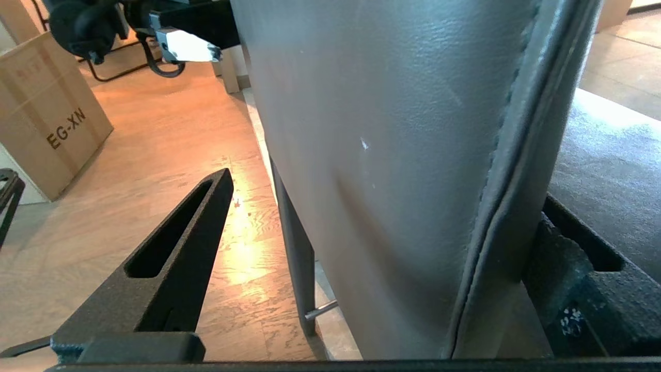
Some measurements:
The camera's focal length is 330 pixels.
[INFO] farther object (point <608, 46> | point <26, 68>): point <608, 46>
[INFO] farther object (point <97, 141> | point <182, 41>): point <97, 141>
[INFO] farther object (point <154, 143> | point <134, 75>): point <134, 75>
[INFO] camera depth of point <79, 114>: 1.36 meters
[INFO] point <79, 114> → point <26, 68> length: 0.25 meters
